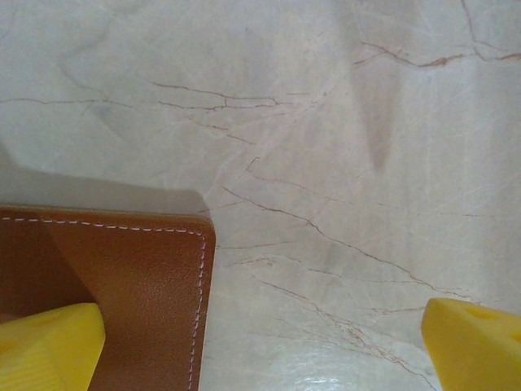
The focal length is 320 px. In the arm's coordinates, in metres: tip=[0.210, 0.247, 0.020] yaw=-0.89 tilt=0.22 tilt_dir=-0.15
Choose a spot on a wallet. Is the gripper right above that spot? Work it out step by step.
Wallet: at (134, 264)
Spot straight below the gripper: (256, 296)
Error right in the picture ~ -0.034 m
Error up in the picture ~ 0.017 m
Picture right, in the arm's axes = (cos(yaw), sin(yaw)) = (cos(-0.89), sin(-0.89)) = (0.629, -0.777)
Picture up, in the arm's axes = (-sin(yaw), cos(yaw)) = (0.777, 0.629)
Move = error right * picture right + error up * picture up = -0.034 * (0.629, -0.777) + 0.017 * (0.777, 0.629) = (-0.008, 0.037) m
Goal = tip + move = (0.210, 0.247) + (-0.008, 0.037) = (0.202, 0.284) m
Length of the move = sqrt((-0.008)**2 + 0.037**2) = 0.038 m
Lined up (within 0.02 m)? 0.038 >= 0.02, so no
